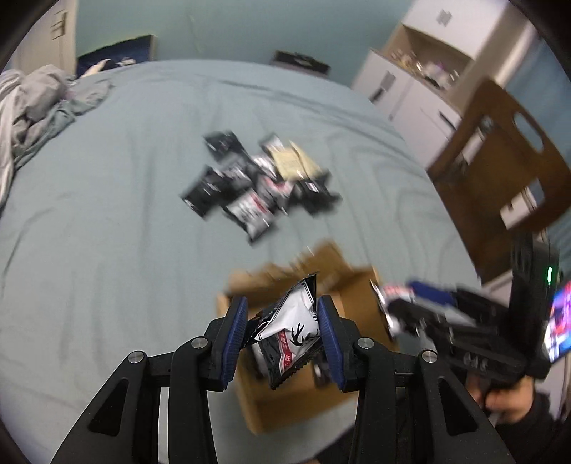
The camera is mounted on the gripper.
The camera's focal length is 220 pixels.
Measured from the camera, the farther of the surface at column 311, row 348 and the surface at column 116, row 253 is the surface at column 116, row 253.
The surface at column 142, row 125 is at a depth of 33.5 cm.
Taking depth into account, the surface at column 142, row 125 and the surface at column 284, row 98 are 39.0 cm apart.
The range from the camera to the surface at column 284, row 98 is 52.9 cm.
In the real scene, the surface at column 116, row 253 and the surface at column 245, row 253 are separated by 17.3 cm, point to point.
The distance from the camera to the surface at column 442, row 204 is 53.6 cm.
